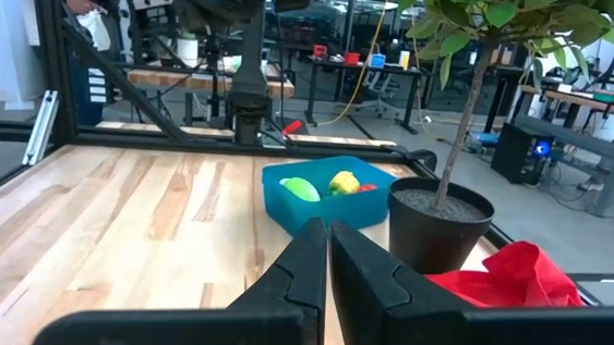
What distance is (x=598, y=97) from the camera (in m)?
2.912

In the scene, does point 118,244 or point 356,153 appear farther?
point 356,153

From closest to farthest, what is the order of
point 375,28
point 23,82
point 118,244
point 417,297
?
point 417,297, point 118,244, point 23,82, point 375,28

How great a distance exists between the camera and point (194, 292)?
1.184 feet

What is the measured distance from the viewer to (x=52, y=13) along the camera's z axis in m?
0.602

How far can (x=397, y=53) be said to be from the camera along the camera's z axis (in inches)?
173.88

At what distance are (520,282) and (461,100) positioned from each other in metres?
5.786

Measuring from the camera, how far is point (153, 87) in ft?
5.385

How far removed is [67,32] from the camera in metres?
0.621

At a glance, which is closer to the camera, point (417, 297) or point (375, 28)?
point (417, 297)

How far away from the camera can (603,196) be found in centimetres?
283.3

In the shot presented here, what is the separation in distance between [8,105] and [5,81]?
231mm

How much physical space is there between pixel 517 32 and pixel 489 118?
15.395ft

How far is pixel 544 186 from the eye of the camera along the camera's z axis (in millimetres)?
3338

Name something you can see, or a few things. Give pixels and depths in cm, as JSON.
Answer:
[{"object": "black pot", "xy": [440, 223], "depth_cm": 36.5}, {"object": "tub", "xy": [325, 200], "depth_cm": 44.4}]

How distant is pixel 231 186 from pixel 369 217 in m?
0.240

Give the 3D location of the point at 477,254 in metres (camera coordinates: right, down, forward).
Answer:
(0.232, 0.111, 0.485)

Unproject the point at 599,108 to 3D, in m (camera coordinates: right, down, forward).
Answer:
(2.272, -0.500, 2.760)
